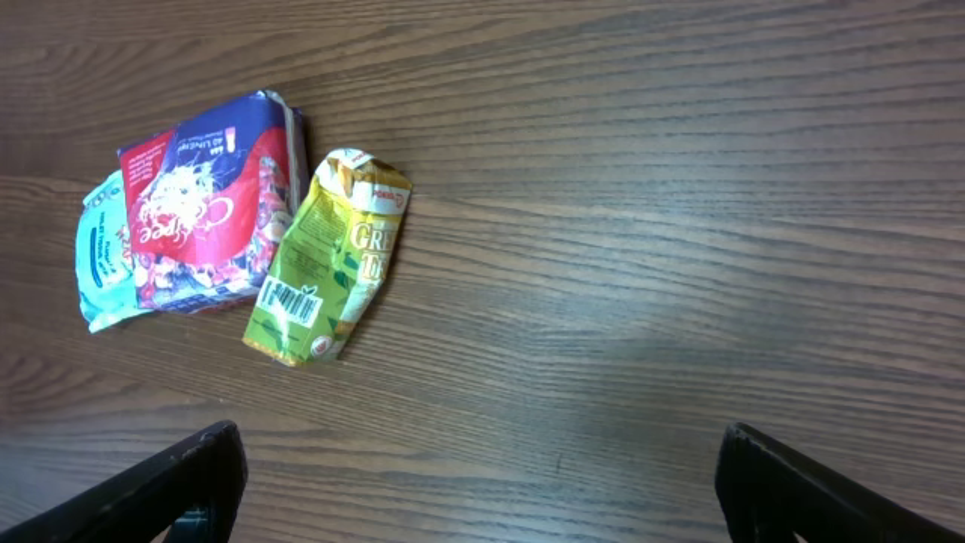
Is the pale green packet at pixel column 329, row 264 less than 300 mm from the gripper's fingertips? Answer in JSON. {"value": true}
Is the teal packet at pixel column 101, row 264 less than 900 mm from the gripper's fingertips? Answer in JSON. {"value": true}
